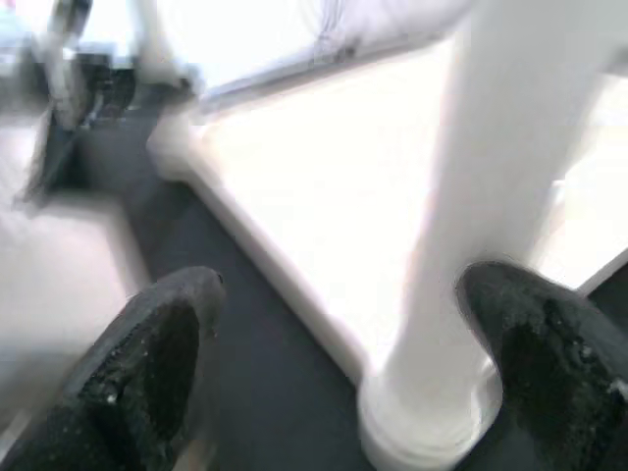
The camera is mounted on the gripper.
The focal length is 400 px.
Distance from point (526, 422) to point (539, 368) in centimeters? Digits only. 1.3
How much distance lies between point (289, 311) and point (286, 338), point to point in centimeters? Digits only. 1.8
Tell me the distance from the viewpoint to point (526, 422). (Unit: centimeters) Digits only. 7.4
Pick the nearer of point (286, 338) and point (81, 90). point (286, 338)
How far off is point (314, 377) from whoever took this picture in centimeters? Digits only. 21.8
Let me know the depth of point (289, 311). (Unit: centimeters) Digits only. 24.9
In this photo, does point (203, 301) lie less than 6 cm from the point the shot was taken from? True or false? False.
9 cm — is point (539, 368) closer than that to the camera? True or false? True.
